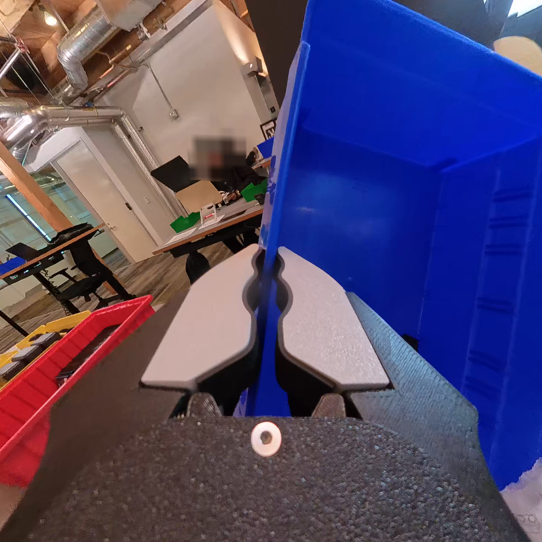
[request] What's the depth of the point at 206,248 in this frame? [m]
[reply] 4.16
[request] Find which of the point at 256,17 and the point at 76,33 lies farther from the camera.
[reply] point at 76,33
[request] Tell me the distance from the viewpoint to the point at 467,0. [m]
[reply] 0.32
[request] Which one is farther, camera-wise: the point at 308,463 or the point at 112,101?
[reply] point at 112,101
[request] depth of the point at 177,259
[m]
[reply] 4.46
